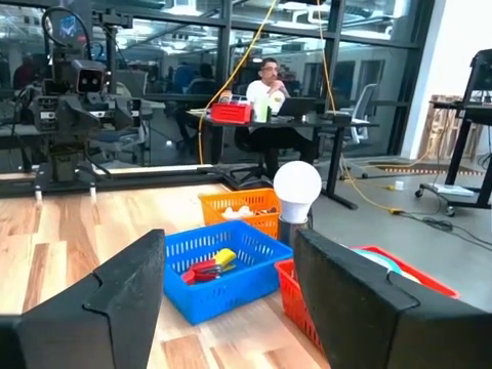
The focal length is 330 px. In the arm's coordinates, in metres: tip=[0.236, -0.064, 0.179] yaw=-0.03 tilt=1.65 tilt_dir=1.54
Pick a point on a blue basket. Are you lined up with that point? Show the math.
Blue basket: pixel (207, 298)
Where the gripper would land if it went straight down: below the picture
Gap right in the picture ≈ -0.001 m
Gap up in the picture ≈ 0.197 m
Picture right, in the arm's axes = (cos(yaw), sin(yaw)) = (cos(-0.03), sin(-0.03)) = (1.000, -0.030)
Picture up, in the arm's axes = (-sin(yaw), cos(yaw)) = (0.030, 1.000)
Move = gap right × picture right + gap up × picture up = -0.001 × (1.000, -0.030) + 0.197 × (0.030, 1.000) = (0.005, 0.197) m
Goal = tip + move = (0.236, -0.064) + (0.005, 0.197) = (0.241, 0.133) m
Length of the move = √(0.005² + 0.197²) = 0.197 m
Lined up (within 0.02 m)? 0.197 ≥ 0.02, so no
